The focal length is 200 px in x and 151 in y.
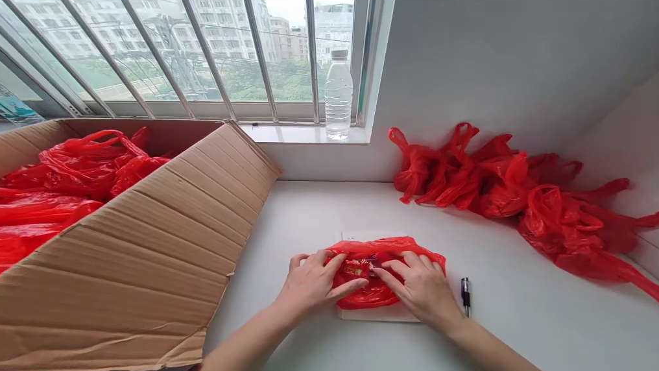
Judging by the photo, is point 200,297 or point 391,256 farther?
point 391,256

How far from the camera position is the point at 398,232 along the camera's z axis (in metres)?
0.551

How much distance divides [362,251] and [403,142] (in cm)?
35.3

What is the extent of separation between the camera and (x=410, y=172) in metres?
0.535

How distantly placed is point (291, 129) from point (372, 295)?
63.7cm

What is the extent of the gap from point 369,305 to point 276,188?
0.422 m

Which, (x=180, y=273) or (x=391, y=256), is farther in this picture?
(x=391, y=256)

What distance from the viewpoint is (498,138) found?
507 millimetres

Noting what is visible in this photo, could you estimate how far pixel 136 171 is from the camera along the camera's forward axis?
42.4cm

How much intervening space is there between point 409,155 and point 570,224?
35.3cm

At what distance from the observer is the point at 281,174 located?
1.890 feet

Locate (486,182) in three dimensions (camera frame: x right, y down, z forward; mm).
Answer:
(401, -9, 523)

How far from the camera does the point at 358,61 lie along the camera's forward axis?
1.997ft

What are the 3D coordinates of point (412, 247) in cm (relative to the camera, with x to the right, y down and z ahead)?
(14.0, 13.8, 32.7)

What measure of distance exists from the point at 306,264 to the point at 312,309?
0.284 ft

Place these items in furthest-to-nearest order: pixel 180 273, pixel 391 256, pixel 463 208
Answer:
pixel 463 208, pixel 391 256, pixel 180 273

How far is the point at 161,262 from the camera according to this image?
0.233 meters

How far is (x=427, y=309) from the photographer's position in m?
0.239

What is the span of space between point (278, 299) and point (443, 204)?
18.05 inches

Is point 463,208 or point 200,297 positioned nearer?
point 200,297

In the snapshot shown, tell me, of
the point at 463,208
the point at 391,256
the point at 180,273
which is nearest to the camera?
the point at 180,273

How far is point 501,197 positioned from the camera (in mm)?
474

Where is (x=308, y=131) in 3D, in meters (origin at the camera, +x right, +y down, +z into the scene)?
(-0.067, -0.231, 0.699)
